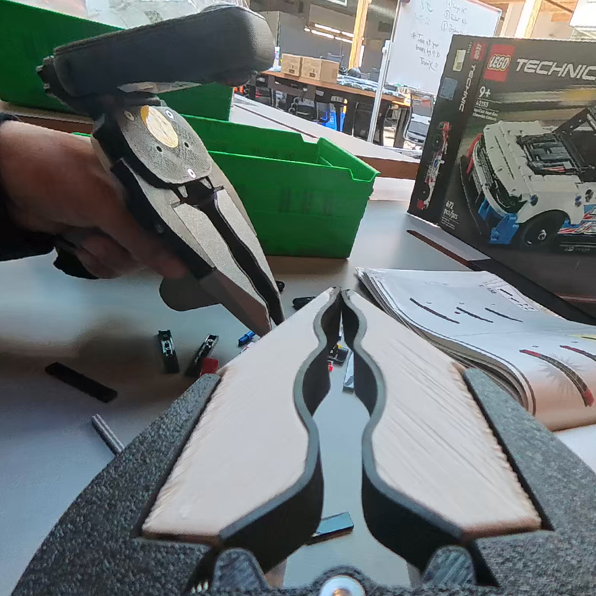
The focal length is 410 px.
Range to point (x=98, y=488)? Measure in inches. 2.8 in
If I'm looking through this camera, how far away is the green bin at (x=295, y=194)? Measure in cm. 43.6 cm
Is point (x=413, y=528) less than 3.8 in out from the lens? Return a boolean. True
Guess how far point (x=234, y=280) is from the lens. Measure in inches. 10.4 in
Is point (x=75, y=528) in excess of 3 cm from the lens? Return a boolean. True
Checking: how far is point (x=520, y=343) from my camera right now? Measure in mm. 286 mm
